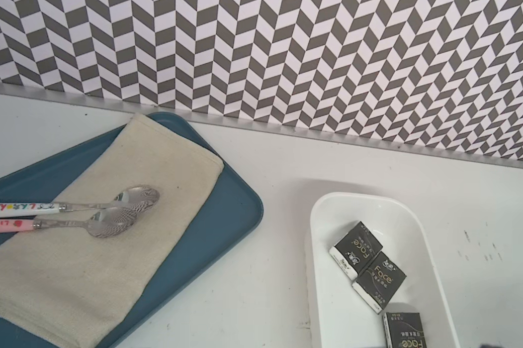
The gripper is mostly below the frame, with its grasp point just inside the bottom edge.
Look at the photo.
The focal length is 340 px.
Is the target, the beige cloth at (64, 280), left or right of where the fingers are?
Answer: Left, as far as I can tell.
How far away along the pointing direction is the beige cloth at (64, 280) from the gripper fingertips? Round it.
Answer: About 19 cm.
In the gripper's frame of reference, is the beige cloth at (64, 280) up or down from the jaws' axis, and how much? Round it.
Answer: Shift 18 cm down.
